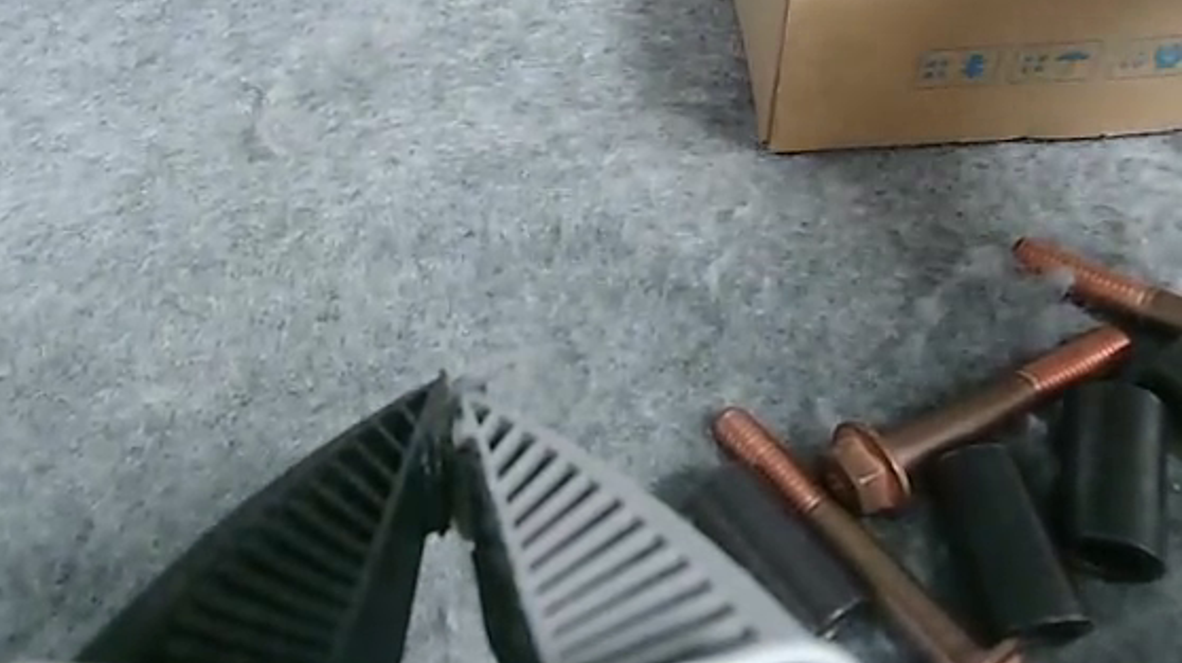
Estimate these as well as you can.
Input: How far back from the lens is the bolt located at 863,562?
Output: The bolt located at 863,562 has a depth from the camera of 7 inches.
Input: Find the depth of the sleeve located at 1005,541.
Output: The sleeve located at 1005,541 lies at roughly 7 inches from the camera.
